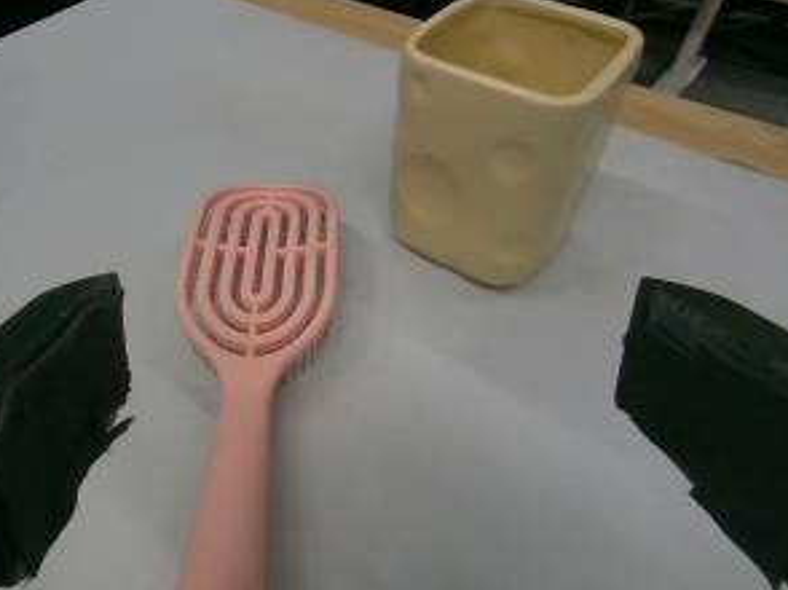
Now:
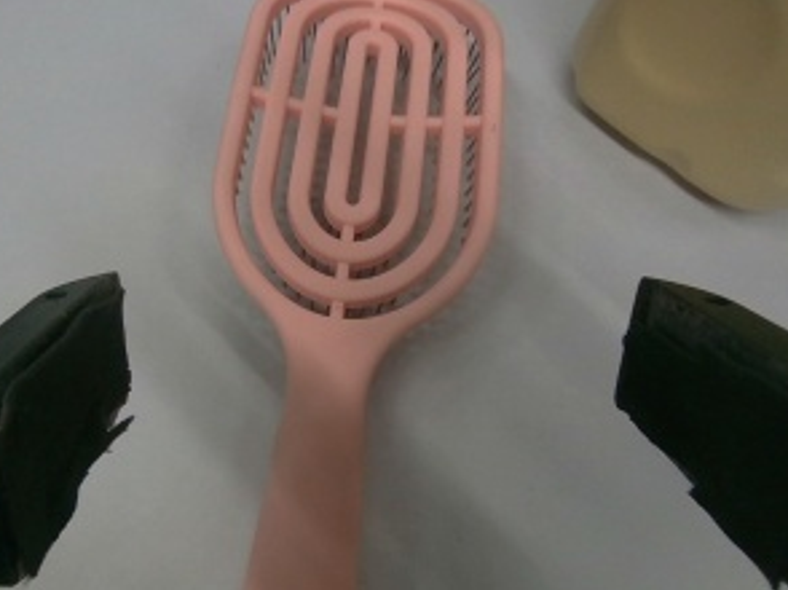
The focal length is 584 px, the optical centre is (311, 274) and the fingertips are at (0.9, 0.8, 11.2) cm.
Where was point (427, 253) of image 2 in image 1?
[299, 314]
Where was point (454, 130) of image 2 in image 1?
[311, 251]
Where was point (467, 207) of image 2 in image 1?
[321, 288]
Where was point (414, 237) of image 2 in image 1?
[291, 307]
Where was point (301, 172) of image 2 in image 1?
[225, 280]
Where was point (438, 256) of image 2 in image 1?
[305, 314]
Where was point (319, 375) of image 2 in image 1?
[241, 393]
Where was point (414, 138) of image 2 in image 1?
[290, 257]
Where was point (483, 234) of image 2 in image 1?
[330, 299]
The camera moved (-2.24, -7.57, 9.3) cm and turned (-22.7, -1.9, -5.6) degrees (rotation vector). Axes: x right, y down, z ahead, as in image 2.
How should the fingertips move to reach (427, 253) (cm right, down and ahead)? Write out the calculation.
Match in image 1: (299, 314)
Lens distortion: small
Without the rotation = (299, 314) rotated by (22.7, 1.9, 5.6) degrees = (326, 75)
Shift in y = 75 - 253 = -178 px
Pixels from centre = 75 - 274 = -199 px
Depth = (focal length * move down - pixels from centre * move ahead) / shift = (584 * (-7.57) - (-199) * 9.3) / (-178) = (-4420.88 - (-1850.7)) / (-178) = -2570.18 / (-178) = 14.4 cm
Right of the camera = (x - centre x) * depth / focal length = (427 - 311) * 14.4 / 584 = 2.9 cm
Down from the camera = (y - centre y) * depth / focal length = (253 - 274) * 14.4 / 584 = -0.5 cm
From the fingertips = (right, down, depth) - fingertips = (2.9, -0.5, 14.4) - (0.9, 0.8, 11.2) = (2.0, -1.3, 3.2) cm
Between the fingers? no
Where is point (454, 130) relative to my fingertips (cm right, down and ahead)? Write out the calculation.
Match in image 1: (311, 251)
Lens distortion: small
Without the rotation = (311, 251) rotated by (22.7, 1.9, 5.6) degrees = (346, 4)
Shift in y = 4 - 130 = -126 px
Pixels from centre = 4 - 274 = -270 px
Depth = (focal length * move down - pixels from centre * move ahead) / shift = (584 * (-7.57) - (-270) * 9.3) / (-126) = (-4420.88 - (-2511)) / (-126) = -1909.88 / (-126) = 15.2 cm
Right of the camera = (x - centre x) * depth / focal length = (454 - 311) * 15.2 / 584 = 3.7 cm
Down from the camera = (y - centre y) * depth / focal length = (130 - 274) * 15.2 / 584 = -3.7 cm
From the fingertips = (right, down, depth) - fingertips = (3.7, -3.7, 15.2) - (0.9, 0.8, 11.2) = (2.8, -4.5, 4.0) cm
Between the fingers? no
